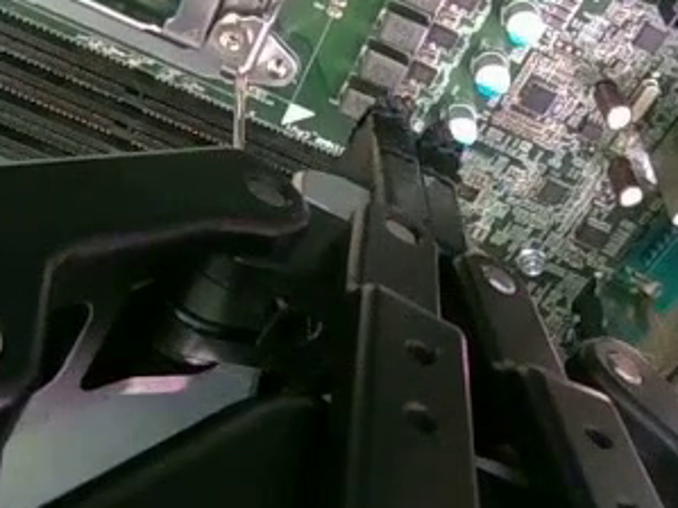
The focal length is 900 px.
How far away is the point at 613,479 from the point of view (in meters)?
0.087

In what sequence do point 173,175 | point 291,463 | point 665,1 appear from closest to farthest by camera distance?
point 291,463 → point 173,175 → point 665,1

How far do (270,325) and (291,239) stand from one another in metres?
0.011

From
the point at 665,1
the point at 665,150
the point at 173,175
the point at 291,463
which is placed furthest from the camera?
the point at 665,150

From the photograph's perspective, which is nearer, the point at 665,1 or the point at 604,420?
the point at 604,420

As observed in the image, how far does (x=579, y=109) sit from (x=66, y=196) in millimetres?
149

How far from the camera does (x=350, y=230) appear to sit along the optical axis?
11.9 cm

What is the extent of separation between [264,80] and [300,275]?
111 mm

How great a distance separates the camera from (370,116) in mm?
158

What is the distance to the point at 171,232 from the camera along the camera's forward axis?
0.097 metres

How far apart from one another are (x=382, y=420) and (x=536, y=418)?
0.023m

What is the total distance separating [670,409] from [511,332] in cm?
2.2

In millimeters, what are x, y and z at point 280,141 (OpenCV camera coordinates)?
(-15, -28, 223)

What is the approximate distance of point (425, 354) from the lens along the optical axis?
0.093 m

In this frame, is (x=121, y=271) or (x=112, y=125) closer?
(x=121, y=271)

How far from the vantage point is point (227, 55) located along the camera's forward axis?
20.6cm

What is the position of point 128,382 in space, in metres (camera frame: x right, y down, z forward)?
(-0.024, 0.015, 0.102)

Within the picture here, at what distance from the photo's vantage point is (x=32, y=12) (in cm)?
20.7

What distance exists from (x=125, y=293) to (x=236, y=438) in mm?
26

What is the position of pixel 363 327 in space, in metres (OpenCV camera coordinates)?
(0.002, 0.007, 0.092)

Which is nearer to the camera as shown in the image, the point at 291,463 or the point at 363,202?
the point at 291,463

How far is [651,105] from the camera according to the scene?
0.208 m

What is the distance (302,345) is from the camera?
10.7 centimetres
